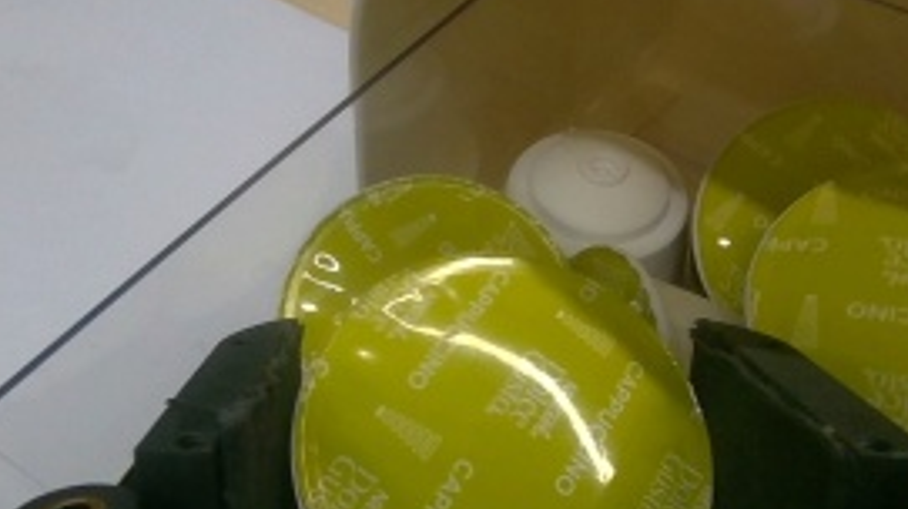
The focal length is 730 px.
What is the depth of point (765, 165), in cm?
13.9
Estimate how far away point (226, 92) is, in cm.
40.5
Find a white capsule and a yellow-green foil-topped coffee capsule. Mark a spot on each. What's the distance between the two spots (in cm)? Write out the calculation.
White capsule: pixel (598, 195), depth: about 14.4 cm
Yellow-green foil-topped coffee capsule: pixel (497, 467), depth: about 8.4 cm
Offset in the image plane: about 4.9 cm
Depth offset = 14.4 - 8.4 = 6.0 cm
Straight-line distance = sqrt(offset in the image plane^2 + depth offset^2) = sqrt(4.9^2 + 6.0^2) = 7.7 cm
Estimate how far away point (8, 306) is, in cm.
29.2
